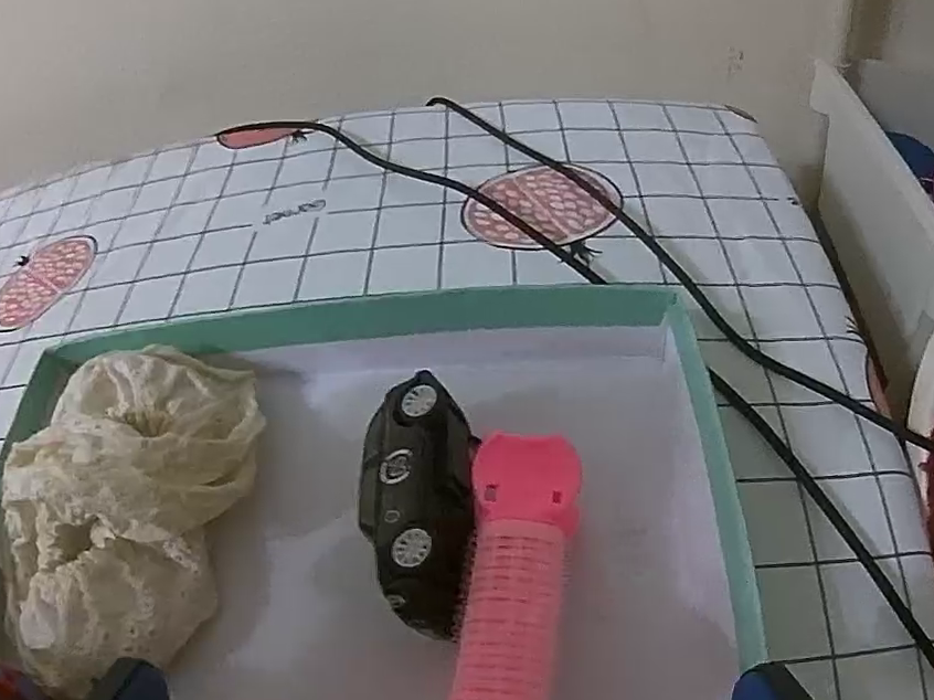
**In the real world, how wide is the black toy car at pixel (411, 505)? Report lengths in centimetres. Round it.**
3 cm

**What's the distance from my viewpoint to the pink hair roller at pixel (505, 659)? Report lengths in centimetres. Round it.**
14 cm

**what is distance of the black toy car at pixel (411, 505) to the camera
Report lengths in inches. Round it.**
6 in

